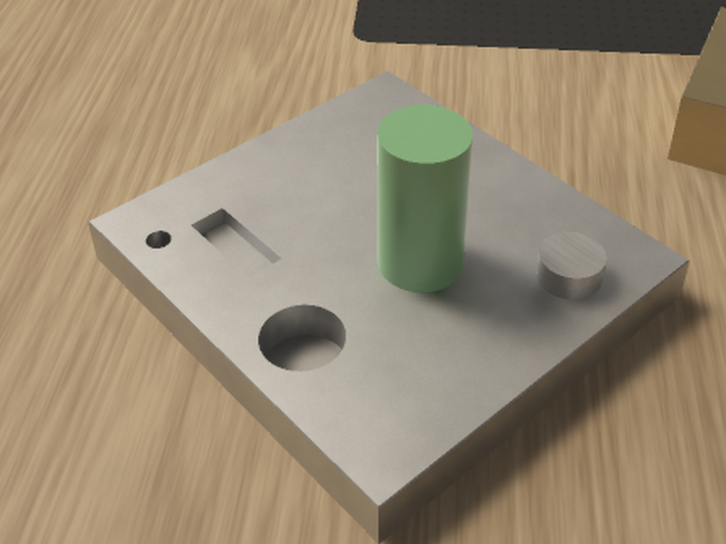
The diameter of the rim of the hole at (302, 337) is 2.8 cm.
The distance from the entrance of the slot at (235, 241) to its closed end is 0.7 cm.
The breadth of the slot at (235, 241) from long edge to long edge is 1.4 cm.
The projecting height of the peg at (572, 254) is 1.0 cm.
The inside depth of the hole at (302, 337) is 1.5 cm.
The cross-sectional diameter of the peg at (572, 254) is 2.3 cm.
